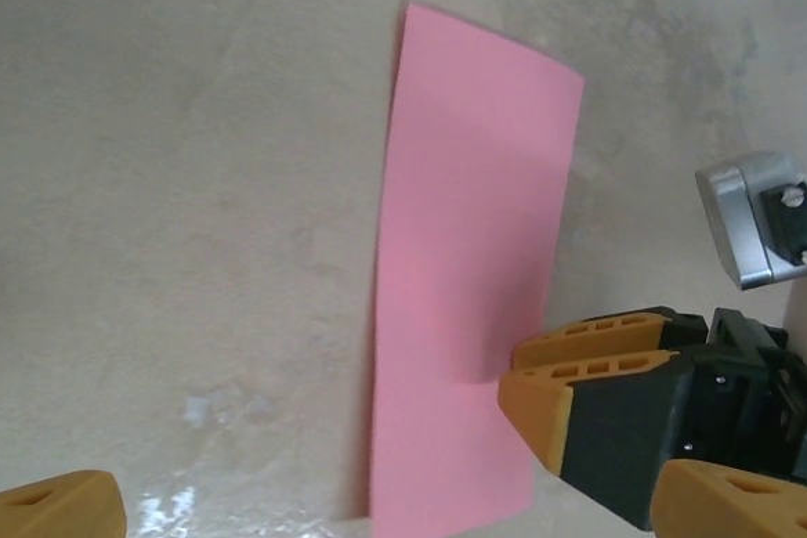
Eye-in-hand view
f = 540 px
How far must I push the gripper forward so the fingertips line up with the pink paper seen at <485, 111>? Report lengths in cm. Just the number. 16.2
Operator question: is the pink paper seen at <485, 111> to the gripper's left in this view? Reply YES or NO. NO.
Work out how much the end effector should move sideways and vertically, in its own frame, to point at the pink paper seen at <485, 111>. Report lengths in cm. right: 4.3, then up: 4.1
